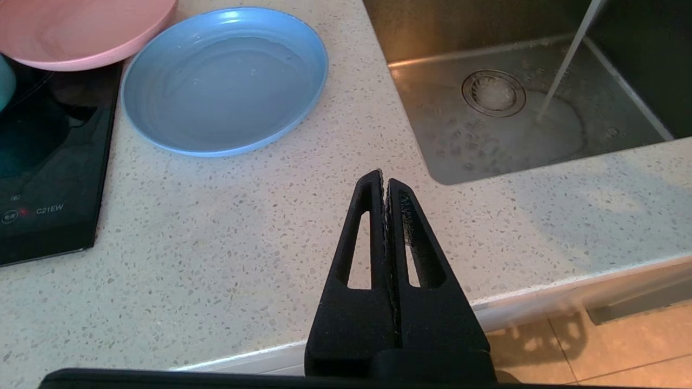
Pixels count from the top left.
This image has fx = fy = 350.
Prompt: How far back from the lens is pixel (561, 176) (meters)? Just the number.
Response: 0.311

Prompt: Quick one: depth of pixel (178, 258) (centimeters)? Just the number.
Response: 29.4

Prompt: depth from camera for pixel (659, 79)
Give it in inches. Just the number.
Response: 23.6

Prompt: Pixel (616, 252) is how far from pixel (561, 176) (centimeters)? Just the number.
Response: 7.4

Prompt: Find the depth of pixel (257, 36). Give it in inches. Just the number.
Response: 16.0

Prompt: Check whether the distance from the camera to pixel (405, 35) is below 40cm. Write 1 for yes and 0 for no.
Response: 0

